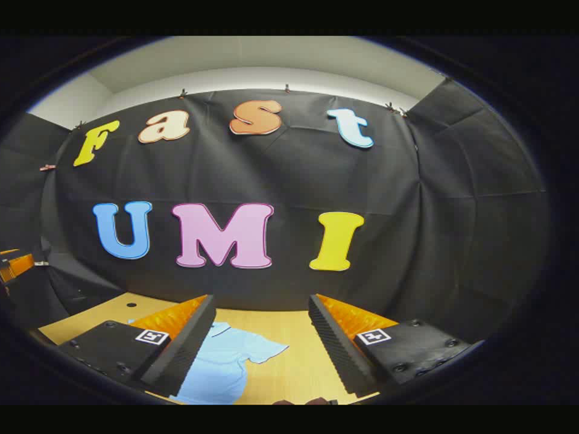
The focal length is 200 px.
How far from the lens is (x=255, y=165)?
0.644m

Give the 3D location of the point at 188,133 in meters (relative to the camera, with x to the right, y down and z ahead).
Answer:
(-0.371, -0.369, 0.598)

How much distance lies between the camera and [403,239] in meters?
0.719

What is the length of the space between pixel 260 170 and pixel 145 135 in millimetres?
524

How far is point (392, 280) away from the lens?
74.1 cm

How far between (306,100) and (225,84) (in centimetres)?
37.7

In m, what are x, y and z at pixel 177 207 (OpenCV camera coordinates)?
(-0.406, -0.044, 0.618)

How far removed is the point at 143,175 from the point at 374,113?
1.011 metres

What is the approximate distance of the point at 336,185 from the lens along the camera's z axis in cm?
67.8

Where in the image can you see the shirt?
(225,361)

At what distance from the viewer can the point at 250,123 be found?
0.631 m

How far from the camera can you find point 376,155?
2.258 ft

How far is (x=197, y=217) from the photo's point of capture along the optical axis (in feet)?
2.083

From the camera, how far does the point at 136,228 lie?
0.573 m

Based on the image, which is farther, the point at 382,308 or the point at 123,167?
the point at 382,308

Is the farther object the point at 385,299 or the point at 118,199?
the point at 385,299

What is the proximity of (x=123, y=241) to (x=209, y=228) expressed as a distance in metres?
0.397
